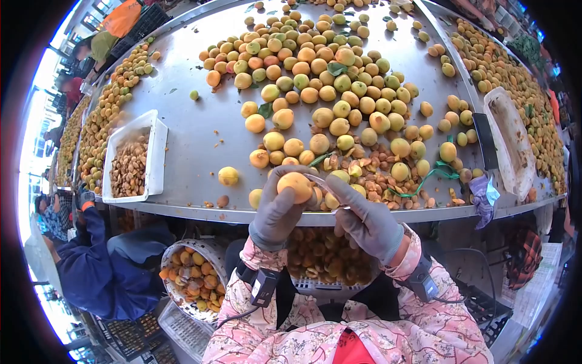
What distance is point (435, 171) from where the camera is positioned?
0.38m

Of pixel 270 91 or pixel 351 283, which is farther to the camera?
pixel 351 283

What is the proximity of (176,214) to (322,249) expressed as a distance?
47.2cm

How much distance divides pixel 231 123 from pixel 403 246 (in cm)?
48.8

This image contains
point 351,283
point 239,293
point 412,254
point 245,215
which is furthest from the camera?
point 351,283

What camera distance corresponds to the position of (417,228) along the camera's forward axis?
0.71m

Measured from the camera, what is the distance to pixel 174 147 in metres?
0.48

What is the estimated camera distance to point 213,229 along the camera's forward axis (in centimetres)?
83.3

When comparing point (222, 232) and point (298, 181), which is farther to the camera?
point (222, 232)

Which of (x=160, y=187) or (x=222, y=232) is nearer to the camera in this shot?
(x=160, y=187)

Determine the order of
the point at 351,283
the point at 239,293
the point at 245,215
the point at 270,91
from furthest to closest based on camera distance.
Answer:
the point at 351,283 > the point at 270,91 > the point at 245,215 > the point at 239,293

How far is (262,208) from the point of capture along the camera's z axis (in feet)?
0.90

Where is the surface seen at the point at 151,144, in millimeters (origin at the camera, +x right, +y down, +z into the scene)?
(-409, -108, 389)

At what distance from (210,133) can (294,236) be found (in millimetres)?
446

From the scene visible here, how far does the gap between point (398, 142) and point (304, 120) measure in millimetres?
256

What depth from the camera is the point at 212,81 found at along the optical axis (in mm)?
459

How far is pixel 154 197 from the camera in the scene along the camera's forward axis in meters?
0.45

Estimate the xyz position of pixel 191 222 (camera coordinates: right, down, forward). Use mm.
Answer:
(-578, 208, 868)

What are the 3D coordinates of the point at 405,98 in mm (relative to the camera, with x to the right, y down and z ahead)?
(271, -217, 383)

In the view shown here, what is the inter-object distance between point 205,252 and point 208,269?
0.10 meters

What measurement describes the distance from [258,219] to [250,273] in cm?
9.5

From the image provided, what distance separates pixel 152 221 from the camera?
2.482 ft

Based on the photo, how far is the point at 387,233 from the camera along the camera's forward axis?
8.77 inches
